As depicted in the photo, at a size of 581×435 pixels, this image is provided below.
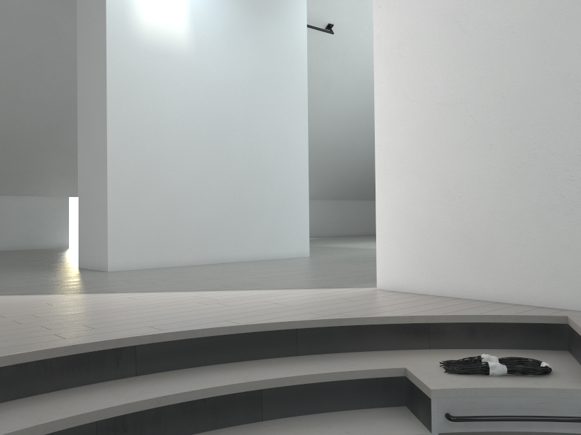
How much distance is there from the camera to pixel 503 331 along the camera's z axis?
3.05 metres

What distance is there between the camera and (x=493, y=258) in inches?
139

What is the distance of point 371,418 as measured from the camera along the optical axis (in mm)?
2570

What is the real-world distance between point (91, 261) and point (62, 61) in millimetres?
3534

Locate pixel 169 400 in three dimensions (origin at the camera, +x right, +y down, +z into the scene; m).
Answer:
(-0.47, 0.71, 2.37)

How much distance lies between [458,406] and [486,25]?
2.26m

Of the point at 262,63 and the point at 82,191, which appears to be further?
the point at 262,63

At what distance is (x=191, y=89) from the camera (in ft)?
21.3

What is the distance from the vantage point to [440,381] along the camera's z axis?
2485 mm

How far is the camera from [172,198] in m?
6.33

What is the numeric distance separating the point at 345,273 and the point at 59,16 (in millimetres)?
5137

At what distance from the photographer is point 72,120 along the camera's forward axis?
928 centimetres

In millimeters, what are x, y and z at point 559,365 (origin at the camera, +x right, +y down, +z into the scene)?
(1216, 668, 2720)

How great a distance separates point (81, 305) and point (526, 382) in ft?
8.12

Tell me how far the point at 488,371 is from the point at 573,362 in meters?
0.50

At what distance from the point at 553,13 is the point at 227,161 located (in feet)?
13.7

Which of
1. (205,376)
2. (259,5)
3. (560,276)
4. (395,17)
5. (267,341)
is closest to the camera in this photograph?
(205,376)

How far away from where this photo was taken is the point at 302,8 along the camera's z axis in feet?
24.8

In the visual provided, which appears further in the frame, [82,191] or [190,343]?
[82,191]

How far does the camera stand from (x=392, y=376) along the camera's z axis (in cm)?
271

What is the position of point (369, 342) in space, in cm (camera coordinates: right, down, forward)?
(40, 63, 306)

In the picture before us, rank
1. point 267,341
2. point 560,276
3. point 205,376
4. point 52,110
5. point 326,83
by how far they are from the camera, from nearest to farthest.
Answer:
point 205,376, point 267,341, point 560,276, point 52,110, point 326,83

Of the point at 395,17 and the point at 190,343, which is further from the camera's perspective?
the point at 395,17
